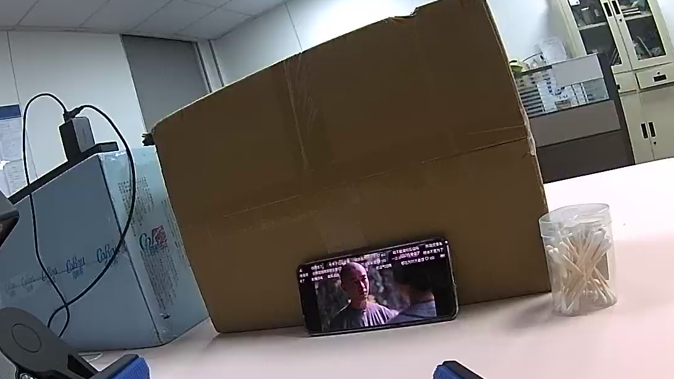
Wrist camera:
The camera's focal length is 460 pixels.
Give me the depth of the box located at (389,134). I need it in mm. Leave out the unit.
406

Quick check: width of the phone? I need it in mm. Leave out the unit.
75

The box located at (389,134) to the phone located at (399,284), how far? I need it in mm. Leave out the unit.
139

